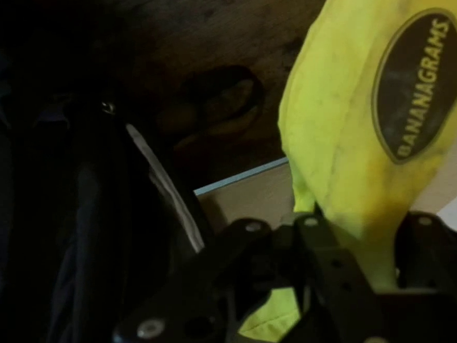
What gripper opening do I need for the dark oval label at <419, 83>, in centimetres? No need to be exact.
Roughly 3 cm.
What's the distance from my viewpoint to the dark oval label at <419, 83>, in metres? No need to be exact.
It's 0.12 m away.
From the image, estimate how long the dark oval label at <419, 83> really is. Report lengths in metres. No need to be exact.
0.04 m end to end.
